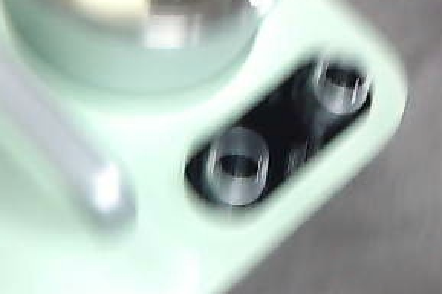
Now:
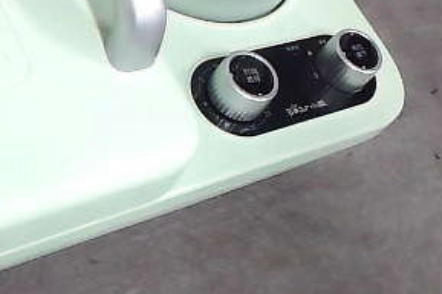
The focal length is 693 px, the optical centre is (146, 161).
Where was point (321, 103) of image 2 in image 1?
[316, 143]
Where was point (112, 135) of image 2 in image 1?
out of view
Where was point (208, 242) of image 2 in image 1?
out of view
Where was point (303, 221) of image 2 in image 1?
[337, 234]
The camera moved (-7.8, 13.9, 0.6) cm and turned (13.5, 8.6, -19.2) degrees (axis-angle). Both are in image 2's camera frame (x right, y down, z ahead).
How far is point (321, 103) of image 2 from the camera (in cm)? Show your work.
Match in image 1: (316, 143)
Lens distortion: small
Corrected for the turn = (316, 143) rotated by (-13.5, -8.6, 19.2) degrees = (183, 345)
Shift in y = 345 − 103 = 242 px
Pixels from centre = 345 − 161 = 184 px
Depth = (focal length × move down − pixels from centre × move ahead) ÷ shift = (693 × 13.9 − 184 × 0.6) ÷ 242 = (9632.7 − 110.4) ÷ 242 = 9522.3 ÷ 242 = 39.3 cm
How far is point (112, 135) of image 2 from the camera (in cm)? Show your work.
Match in image 1: out of view, so can't triangulate
Depth by eye ≈ 29.1 cm
